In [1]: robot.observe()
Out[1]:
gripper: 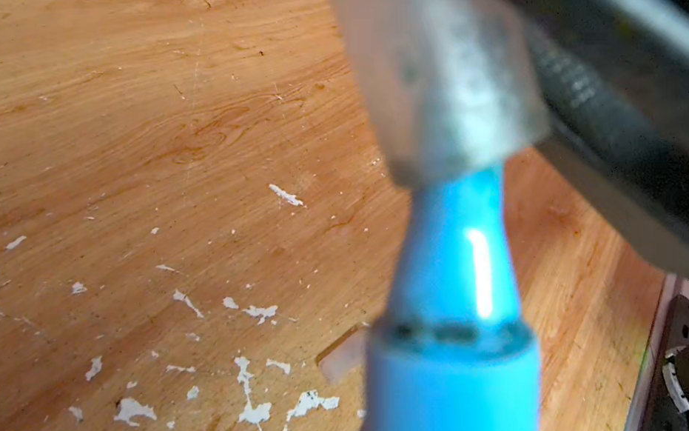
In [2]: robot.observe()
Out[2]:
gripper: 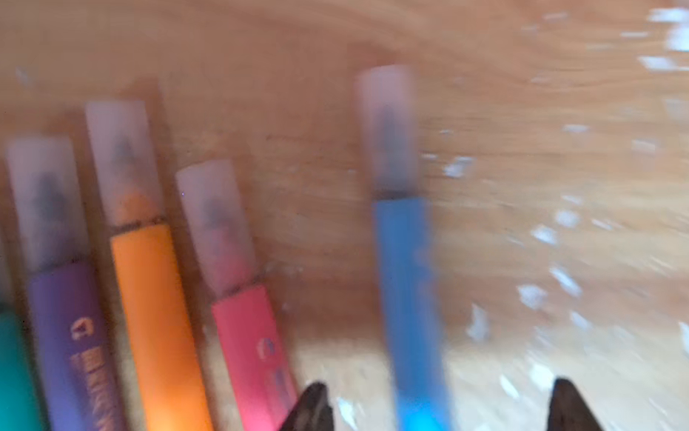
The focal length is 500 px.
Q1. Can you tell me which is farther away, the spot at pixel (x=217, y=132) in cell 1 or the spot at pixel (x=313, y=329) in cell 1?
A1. the spot at pixel (x=217, y=132) in cell 1

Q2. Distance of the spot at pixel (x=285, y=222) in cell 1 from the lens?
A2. 38.3 cm

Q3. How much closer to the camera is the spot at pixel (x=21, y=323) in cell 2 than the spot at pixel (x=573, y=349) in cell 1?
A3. 22.5 cm

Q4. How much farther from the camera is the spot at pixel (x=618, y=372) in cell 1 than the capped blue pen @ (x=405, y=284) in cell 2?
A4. 25.3 cm

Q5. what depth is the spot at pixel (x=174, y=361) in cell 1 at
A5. 31.0 cm

